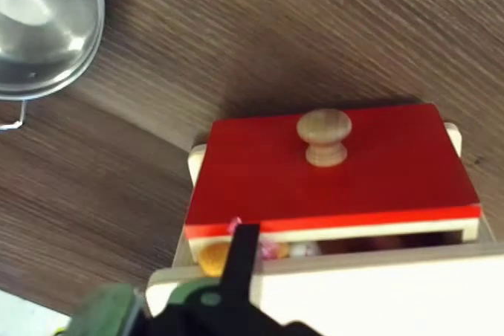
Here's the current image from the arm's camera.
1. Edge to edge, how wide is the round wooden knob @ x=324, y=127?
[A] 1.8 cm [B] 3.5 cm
[A]
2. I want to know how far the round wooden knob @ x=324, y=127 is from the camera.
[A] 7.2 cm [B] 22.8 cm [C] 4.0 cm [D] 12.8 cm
[B]
